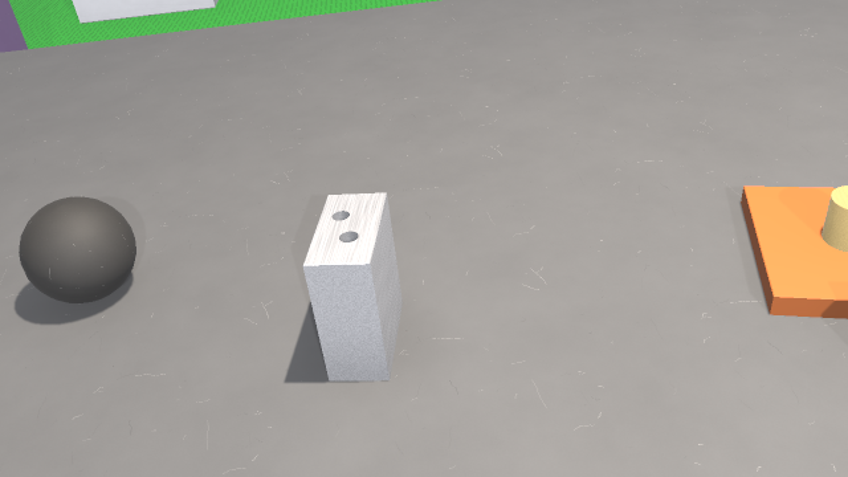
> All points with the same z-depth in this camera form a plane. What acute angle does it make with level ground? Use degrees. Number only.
56
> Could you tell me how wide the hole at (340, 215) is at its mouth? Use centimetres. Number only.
0.9
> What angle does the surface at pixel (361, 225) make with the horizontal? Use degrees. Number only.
1
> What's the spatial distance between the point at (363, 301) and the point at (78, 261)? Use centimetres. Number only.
18.8
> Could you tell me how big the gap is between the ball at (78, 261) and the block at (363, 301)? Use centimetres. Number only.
13.8
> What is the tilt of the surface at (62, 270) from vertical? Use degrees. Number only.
12
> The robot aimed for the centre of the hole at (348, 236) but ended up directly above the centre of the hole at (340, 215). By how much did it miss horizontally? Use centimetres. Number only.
2.1
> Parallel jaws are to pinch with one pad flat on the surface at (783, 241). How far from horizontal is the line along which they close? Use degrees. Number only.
90
